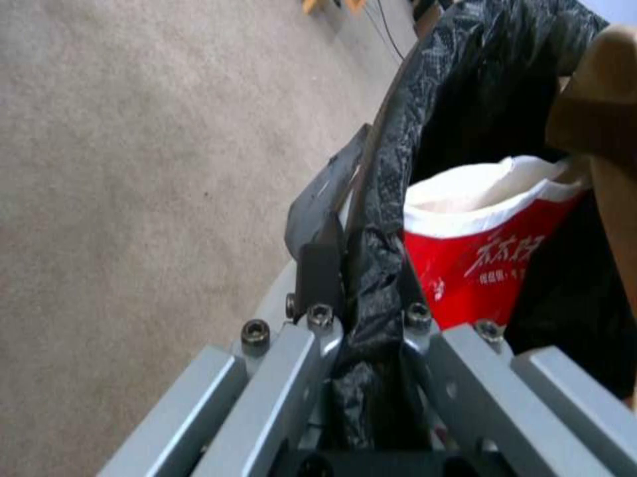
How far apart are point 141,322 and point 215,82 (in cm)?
45.8

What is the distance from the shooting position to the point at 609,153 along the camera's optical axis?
117mm

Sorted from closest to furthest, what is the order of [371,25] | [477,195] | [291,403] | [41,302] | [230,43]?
[291,403], [477,195], [41,302], [230,43], [371,25]

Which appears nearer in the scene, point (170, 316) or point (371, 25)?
point (170, 316)

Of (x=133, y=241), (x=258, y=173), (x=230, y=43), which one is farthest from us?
(x=230, y=43)

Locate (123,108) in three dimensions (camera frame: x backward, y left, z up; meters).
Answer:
(-0.543, 0.333, 0.166)

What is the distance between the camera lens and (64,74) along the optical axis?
19.31 inches

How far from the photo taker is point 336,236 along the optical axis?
0.355ft

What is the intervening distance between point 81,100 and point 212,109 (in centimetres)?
24.6

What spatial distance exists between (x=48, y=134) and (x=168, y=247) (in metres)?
0.196

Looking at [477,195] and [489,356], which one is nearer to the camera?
[489,356]

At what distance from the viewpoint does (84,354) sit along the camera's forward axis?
0.390 metres

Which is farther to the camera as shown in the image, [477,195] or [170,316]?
[170,316]

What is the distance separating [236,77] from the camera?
79.7 centimetres

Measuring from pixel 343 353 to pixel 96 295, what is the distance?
45.4 cm

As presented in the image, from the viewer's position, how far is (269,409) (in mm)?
62

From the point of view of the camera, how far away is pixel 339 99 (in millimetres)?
1198

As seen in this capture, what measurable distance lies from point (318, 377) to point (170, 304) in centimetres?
46.8

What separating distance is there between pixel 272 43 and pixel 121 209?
2.194 ft

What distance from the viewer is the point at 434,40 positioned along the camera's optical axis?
0.113m

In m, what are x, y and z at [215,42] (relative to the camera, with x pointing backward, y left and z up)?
(-0.784, 0.253, 0.360)

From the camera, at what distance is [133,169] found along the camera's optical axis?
517 millimetres

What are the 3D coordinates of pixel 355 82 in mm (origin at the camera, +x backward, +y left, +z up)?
(-1382, -155, 502)
